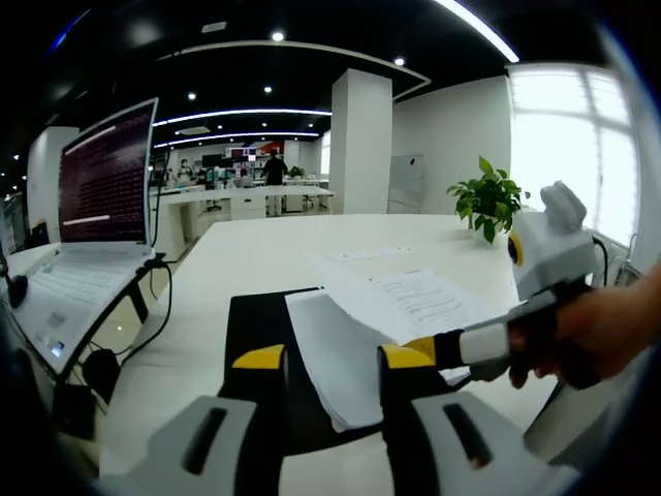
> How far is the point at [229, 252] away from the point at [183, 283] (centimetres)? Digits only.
21.2
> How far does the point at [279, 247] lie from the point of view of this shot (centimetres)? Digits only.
68.4
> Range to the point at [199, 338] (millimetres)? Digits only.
280
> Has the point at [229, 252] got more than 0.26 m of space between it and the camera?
Yes
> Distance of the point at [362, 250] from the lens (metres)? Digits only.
0.683
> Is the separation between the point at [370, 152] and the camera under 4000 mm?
Yes
